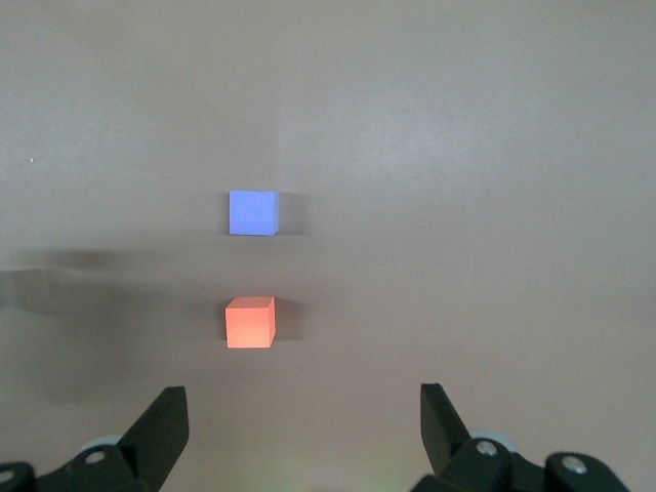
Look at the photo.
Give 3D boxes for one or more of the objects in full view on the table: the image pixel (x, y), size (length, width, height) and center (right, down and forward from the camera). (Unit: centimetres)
- orange cube: [250, 321], [6.8, 6.6, 6.1], [-11.2, 10.9, 60.1] cm

